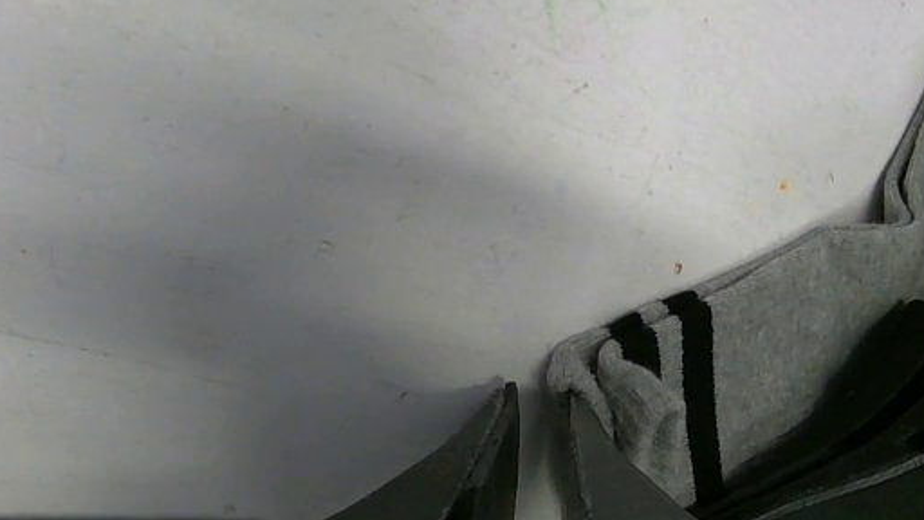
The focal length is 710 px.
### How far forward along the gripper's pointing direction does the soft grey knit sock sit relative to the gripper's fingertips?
Around 25 mm forward.

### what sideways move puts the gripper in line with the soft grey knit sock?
Just about 42 mm to the right.

